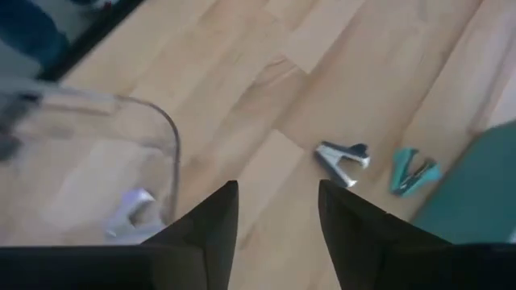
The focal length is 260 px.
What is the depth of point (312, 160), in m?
0.30
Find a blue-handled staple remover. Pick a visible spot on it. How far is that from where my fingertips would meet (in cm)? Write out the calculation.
Where the fingertips would meet: at (281, 191), depth ≈ 10.9 cm
Blue-handled staple remover: at (407, 181), depth ≈ 29.9 cm
Forward = object depth - fingertip depth = 29.9 - 10.9 = 19.0 cm
Right of the fingertips ≈ 16.4 cm
Down from the fingertips ≈ 2.1 cm
Straight-line distance = sqrt(forward^2 + right^2 + down^2) = sqrt(19.0^2 + 16.4^2 + 2.1^2) = 25.2 cm
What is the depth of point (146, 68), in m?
0.28
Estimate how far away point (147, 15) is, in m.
0.29
